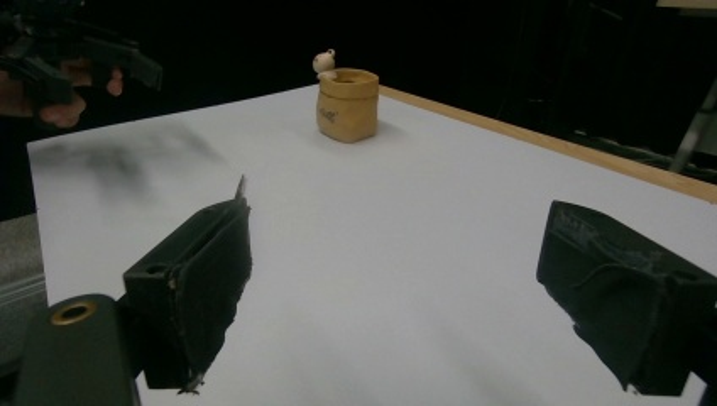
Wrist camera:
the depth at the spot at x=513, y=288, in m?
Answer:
0.257
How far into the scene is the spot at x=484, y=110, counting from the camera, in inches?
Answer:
68.3
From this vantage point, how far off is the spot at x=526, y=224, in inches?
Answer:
12.7
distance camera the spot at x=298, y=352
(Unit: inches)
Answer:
8.5
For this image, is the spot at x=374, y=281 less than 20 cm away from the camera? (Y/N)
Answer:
N
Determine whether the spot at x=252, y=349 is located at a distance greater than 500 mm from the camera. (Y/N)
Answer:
N
